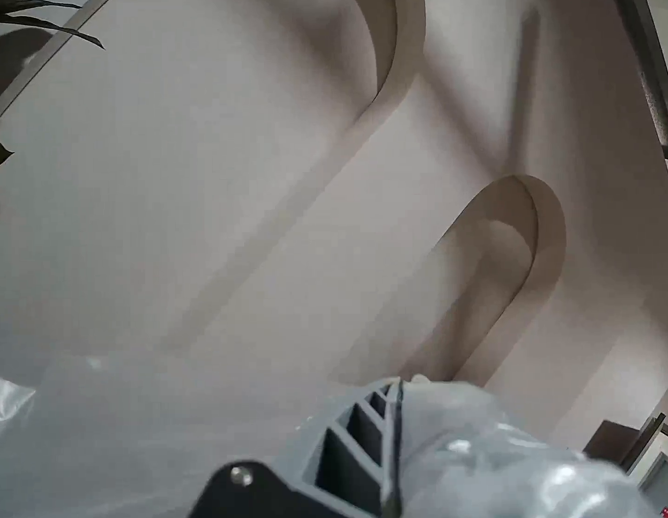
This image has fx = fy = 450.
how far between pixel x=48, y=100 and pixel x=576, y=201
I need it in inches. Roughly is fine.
82 inches
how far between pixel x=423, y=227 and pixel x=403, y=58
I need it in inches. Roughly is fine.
24 inches
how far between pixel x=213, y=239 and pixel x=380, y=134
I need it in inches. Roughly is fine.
25 inches
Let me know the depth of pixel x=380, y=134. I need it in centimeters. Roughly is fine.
146 centimeters
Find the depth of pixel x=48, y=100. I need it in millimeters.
1232 millimeters
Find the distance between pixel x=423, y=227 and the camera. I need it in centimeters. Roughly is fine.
165 centimeters
